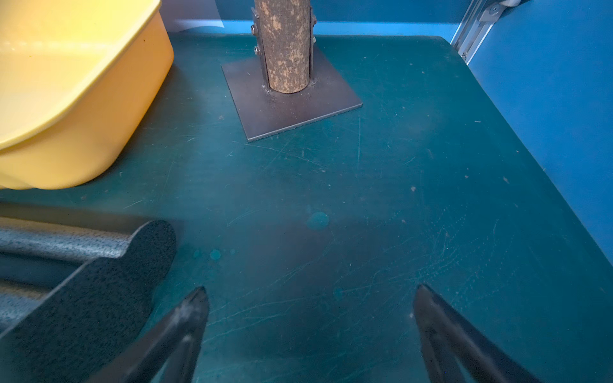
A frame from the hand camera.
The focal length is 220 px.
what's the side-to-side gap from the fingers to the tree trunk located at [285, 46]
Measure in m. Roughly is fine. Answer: Left 0.03 meters
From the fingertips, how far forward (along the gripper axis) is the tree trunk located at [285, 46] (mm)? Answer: 193 millimeters
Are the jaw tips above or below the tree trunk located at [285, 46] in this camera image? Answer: Below
